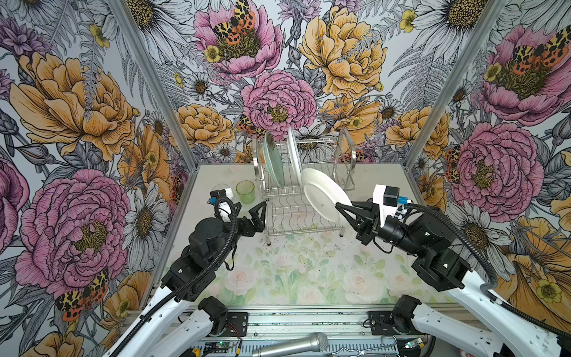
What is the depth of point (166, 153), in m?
1.022
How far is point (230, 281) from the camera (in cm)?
84.7
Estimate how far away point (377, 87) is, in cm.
95.7
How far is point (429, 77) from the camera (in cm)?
92.5
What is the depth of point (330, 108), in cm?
102.2
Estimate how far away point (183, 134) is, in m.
1.121
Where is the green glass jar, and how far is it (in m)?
(245, 189), 1.056 m
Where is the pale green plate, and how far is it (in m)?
(272, 159), 0.846 m
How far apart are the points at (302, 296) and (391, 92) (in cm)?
90.4
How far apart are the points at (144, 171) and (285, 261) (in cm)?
64.9
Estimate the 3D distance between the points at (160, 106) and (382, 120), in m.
0.998
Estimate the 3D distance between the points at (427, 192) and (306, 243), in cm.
67.2
